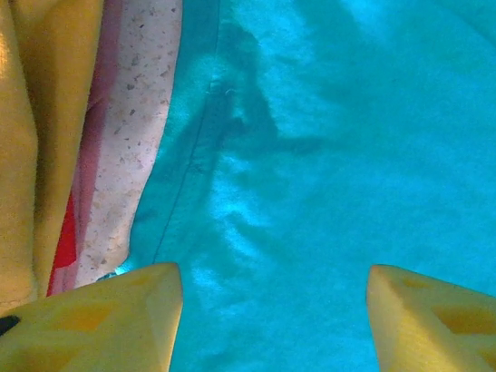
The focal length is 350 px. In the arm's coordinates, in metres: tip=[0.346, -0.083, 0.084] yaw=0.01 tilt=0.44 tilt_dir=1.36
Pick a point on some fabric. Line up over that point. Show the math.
Fabric: pixel (37, 38)
Going straight down, the gripper lands at: (258, 221)
Error right in the picture ~ -0.073 m
Error up in the picture ~ 0.070 m
Picture right, in the arm's axes = (cos(yaw), sin(yaw)) = (cos(0.01), sin(0.01)) = (1.000, 0.010)
Picture up, in the arm's axes = (-sin(yaw), cos(yaw)) = (-0.010, 1.000)
Move = error right * picture right + error up * picture up = -0.073 * (1.000, 0.010) + 0.070 * (-0.010, 1.000) = (-0.074, 0.069) m
Target = tip + move = (0.346, -0.083) + (-0.074, 0.069) = (0.272, -0.014) m
Length of the move = sqrt((-0.074)**2 + 0.069**2) = 0.101 m
Lined up before moving (within 0.02 m)? 0.101 >= 0.02, so no
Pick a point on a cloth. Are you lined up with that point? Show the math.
Cloth: pixel (364, 111)
Going straight down, the gripper lands at: (258, 221)
Error right in the picture ~ 0.049 m
Error up in the picture ~ 0.051 m
Picture right, in the arm's axes = (cos(yaw), sin(yaw)) = (cos(0.01), sin(0.01)) = (1.000, 0.010)
Picture up, in the arm's axes = (-sin(yaw), cos(yaw)) = (-0.010, 1.000)
Move = error right * picture right + error up * picture up = 0.049 * (1.000, 0.010) + 0.051 * (-0.010, 1.000) = (0.048, 0.051) m
Target = tip + move = (0.346, -0.083) + (0.048, 0.051) = (0.394, -0.032) m
Length of the move = sqrt(0.048**2 + 0.051**2) = 0.070 m
Lined up (within 0.02 m)? 0.070 >= 0.02, so no
